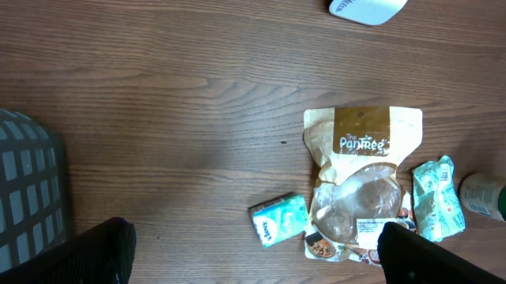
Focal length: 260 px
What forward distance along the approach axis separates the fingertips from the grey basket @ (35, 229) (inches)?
approx. 4.0 in
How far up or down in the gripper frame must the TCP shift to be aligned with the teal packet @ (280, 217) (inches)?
6.7 in down
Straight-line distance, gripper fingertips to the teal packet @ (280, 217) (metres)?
approx. 0.263 m
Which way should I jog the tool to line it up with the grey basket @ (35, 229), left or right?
left
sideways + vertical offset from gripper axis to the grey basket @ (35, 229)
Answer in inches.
7.9 in left, 4.0 in down
